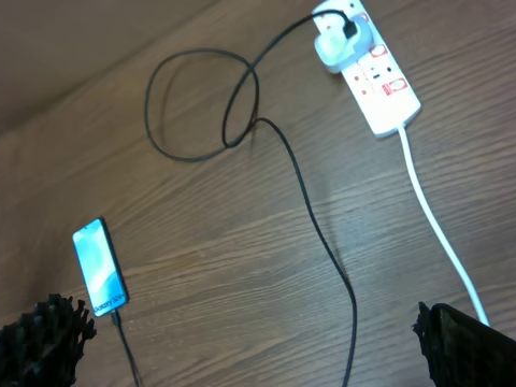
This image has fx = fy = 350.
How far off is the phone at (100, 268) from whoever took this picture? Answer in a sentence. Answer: From the viewpoint of this photo, the phone at (100, 268) is 59.5 centimetres away.
